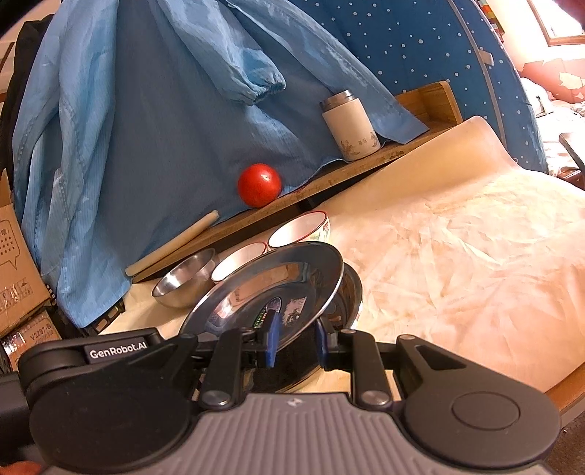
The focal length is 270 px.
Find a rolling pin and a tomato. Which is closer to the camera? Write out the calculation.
Rolling pin: pixel (208, 220), depth ≈ 48.6 cm
Tomato: pixel (259, 183), depth ≈ 40.5 cm
Compare the depths: 40.5 < 48.6
Closer: tomato
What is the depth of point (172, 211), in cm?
49.5
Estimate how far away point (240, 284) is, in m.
0.214
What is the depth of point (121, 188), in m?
0.452
